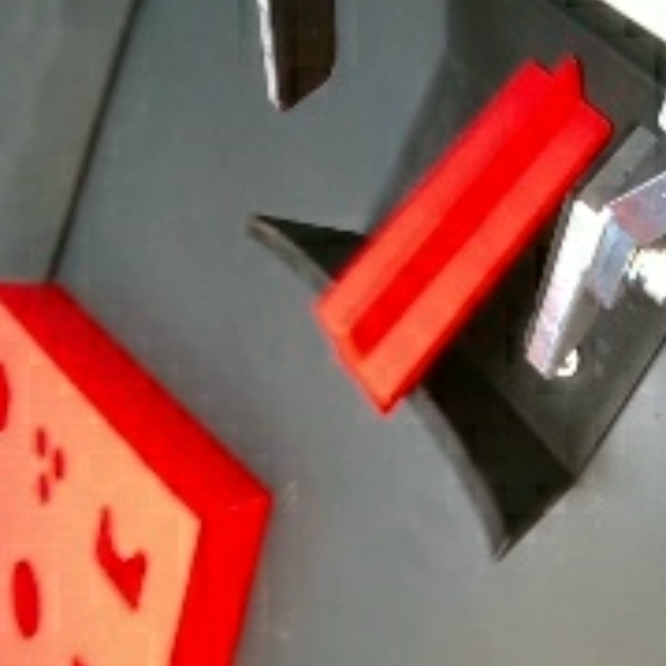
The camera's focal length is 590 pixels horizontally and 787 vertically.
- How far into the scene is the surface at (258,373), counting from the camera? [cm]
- approx. 31.3 centimetres
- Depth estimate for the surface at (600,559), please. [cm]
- approx. 20.9 centimetres
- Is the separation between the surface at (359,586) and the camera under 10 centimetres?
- no
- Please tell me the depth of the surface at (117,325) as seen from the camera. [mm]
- approx. 390 millimetres
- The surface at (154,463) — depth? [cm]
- approx. 29.6 centimetres
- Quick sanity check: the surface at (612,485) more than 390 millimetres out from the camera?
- no
